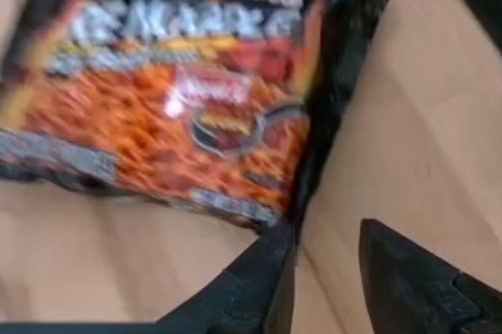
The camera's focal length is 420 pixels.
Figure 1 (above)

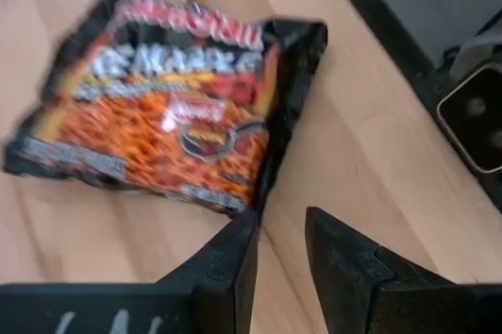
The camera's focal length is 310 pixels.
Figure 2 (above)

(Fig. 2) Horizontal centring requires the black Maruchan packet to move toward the right.
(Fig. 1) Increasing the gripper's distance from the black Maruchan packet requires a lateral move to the right.
